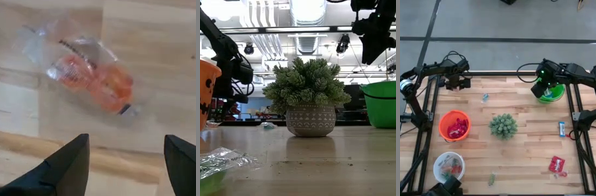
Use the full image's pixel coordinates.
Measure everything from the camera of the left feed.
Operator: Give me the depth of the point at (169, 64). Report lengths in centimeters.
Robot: 11.4
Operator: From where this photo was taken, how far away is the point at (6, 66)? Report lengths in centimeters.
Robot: 13.2
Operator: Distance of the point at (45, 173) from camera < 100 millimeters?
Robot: Yep.
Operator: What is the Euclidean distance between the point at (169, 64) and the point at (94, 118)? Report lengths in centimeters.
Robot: 5.4
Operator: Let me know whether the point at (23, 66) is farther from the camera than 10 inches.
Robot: Nope.
